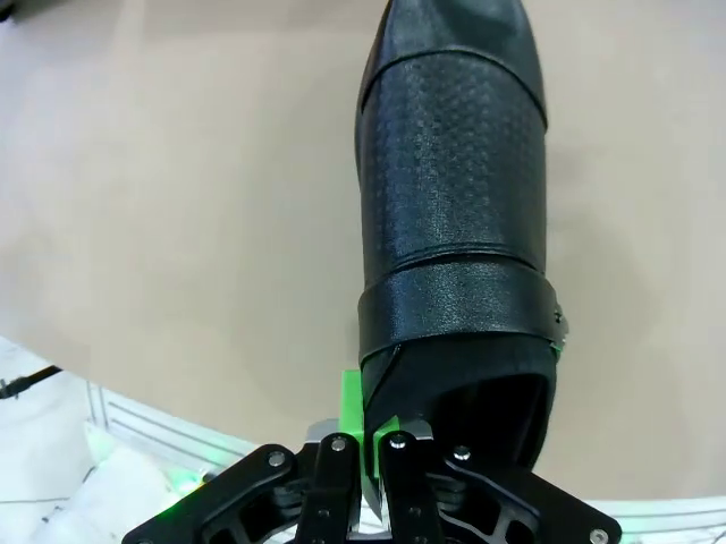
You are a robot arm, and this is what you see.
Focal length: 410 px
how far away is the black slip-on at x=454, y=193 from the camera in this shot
12.2 cm

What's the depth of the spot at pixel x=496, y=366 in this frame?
11.0 cm

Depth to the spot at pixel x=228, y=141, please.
23.9 cm

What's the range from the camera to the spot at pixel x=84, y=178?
27.3 cm

